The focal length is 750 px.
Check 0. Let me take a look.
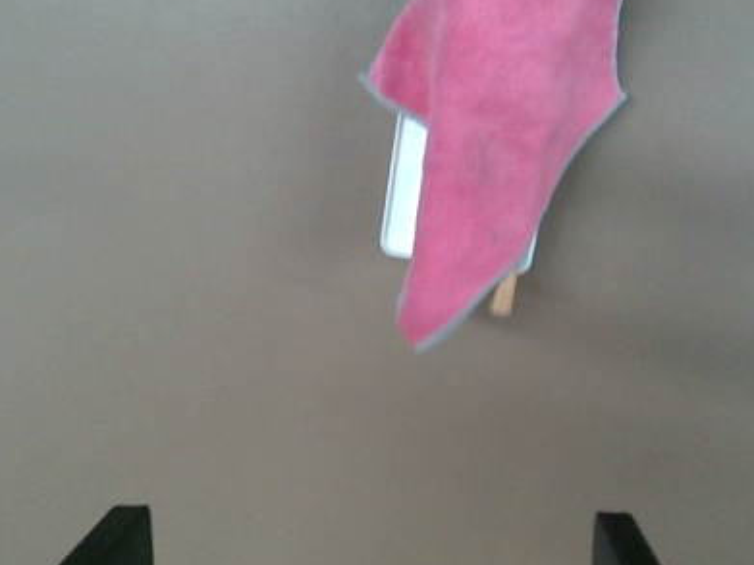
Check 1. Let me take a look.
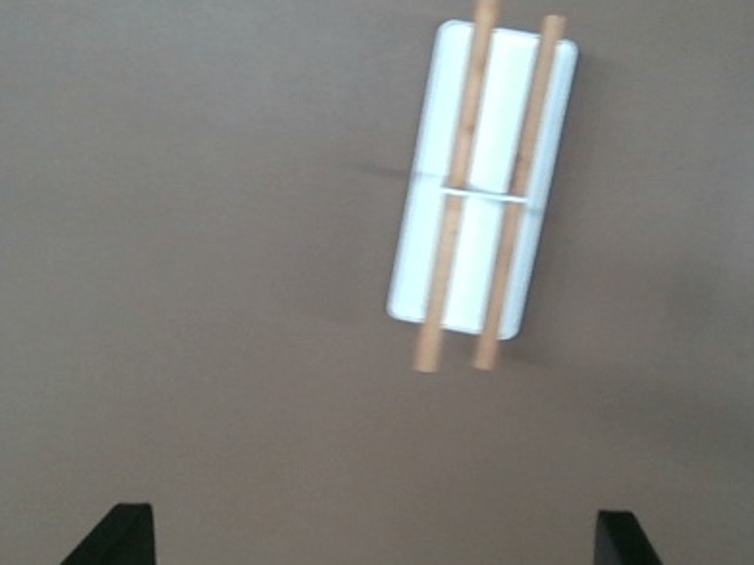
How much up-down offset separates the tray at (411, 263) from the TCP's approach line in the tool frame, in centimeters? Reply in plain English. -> From the hand camera's perspective, the tray at (411, 263) is offset from the gripper centerline by 2.9 centimeters up.
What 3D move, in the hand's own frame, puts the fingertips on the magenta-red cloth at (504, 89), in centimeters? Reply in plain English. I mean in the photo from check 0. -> The displacement from the fingertips to the magenta-red cloth at (504, 89) in the end-effector frame is 5.1 centimeters right, 13.4 centimeters up and 22.4 centimeters forward.
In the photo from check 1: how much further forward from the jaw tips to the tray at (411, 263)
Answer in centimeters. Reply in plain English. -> In the gripper's forward direction, the gap from the tips to the tray at (411, 263) measures 44.6 centimeters.
